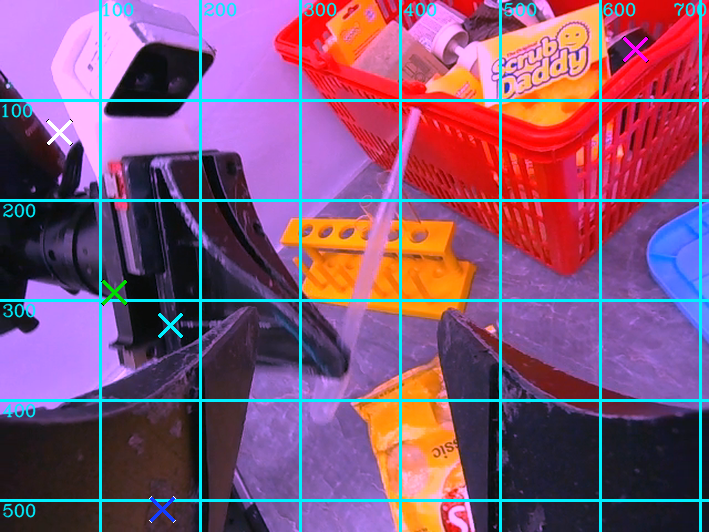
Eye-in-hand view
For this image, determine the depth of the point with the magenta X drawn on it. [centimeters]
40.7 cm.
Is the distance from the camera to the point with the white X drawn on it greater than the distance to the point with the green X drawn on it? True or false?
True.
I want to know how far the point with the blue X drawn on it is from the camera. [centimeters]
7.5 cm.
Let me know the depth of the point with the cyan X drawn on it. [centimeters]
20.3 cm.
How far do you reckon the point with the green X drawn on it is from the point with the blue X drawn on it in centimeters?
14.4 cm.
